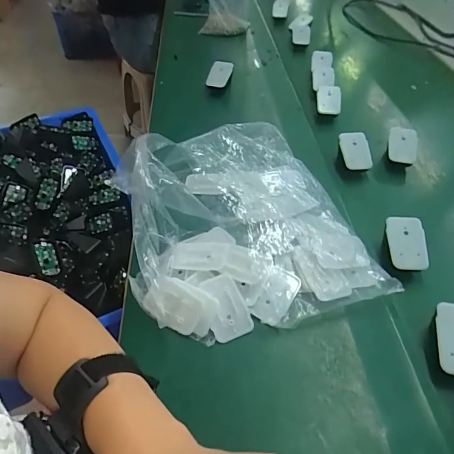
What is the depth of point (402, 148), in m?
0.58
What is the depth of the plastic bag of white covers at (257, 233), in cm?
46.1
